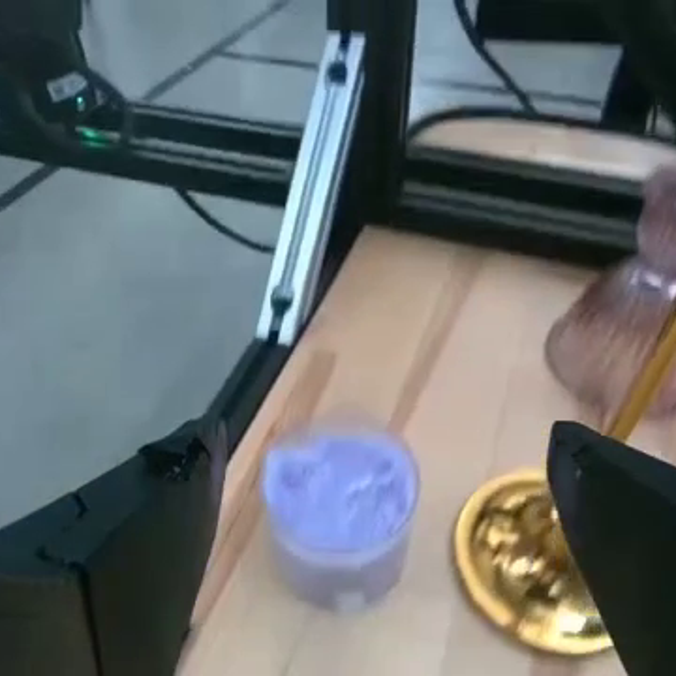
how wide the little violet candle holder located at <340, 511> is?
4.7 cm

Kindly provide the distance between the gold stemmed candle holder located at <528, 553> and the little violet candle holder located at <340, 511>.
7.0 cm

